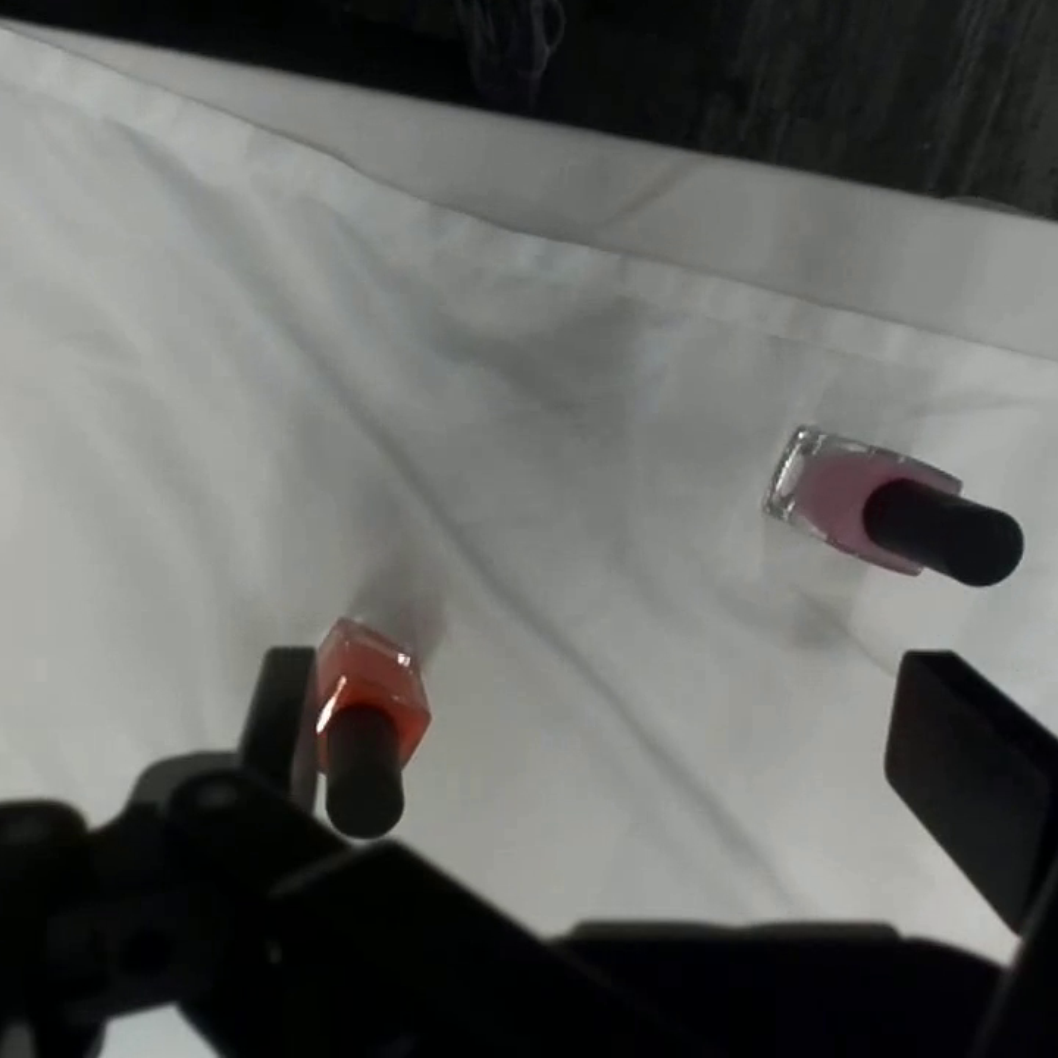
- Is it true or false that the orange bottle at (371, 688) lies on the side of the reddish nail polish bottle at (860, 494) opposite the left? Answer in JSON.
- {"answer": "false"}
- If you subtract the horizontal image position of the reddish nail polish bottle at (860, 494) from that of the orange bottle at (371, 688), measured from the left edge, is the result positive? Answer in JSON.
- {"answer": "no"}
